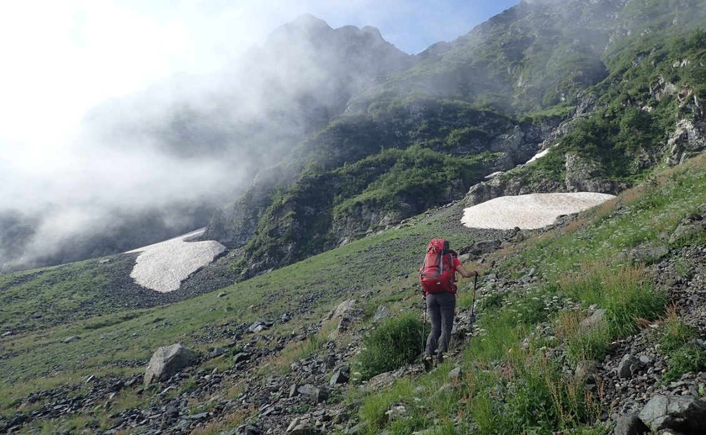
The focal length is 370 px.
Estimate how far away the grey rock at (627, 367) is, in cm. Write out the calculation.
Opposite edges: (617, 374), (637, 358)
Actual size ≈ 30.5 cm
Size in the image = √((637 - 617)² + (374 - 358)²) = 26 px
Depth = focal length · actual size / size in the image = 370 · 30.5 / 26 = 434.0 cm
